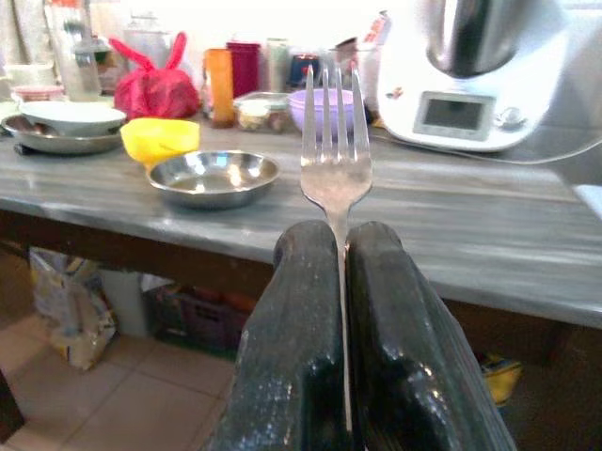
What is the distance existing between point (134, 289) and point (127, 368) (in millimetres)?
231

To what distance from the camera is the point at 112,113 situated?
65.8cm

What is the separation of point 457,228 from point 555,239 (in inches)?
3.74

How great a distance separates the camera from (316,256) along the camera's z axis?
7.7 centimetres

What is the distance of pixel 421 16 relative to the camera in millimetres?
718

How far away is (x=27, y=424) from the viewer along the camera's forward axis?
938 millimetres

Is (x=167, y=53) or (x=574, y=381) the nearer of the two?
(x=574, y=381)

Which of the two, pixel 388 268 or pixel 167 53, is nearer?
pixel 388 268

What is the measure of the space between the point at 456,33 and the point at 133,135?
1.728ft

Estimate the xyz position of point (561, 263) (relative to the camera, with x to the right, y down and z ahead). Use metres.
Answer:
(0.233, 0.038, 0.340)

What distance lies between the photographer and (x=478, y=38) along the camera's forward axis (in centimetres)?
61.2

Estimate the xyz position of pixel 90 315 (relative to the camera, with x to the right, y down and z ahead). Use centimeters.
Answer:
(-58.8, 26.3, 105.8)

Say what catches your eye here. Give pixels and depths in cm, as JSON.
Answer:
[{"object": "fork", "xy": [334, 163], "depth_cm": 12.8}]

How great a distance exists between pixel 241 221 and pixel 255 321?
1.120 feet

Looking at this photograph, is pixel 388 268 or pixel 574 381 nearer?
pixel 388 268

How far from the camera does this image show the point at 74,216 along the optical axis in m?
0.415

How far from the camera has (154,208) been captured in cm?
42.2

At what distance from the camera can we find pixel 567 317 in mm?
291
